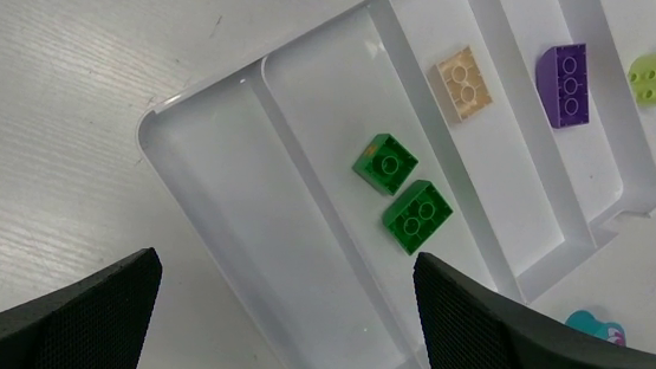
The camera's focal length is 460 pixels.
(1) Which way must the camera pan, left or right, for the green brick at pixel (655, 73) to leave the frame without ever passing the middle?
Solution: Left.
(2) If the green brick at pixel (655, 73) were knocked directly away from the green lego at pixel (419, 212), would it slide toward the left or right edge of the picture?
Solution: Right.
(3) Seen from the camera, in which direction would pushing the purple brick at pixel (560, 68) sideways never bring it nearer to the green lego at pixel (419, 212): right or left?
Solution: Right.
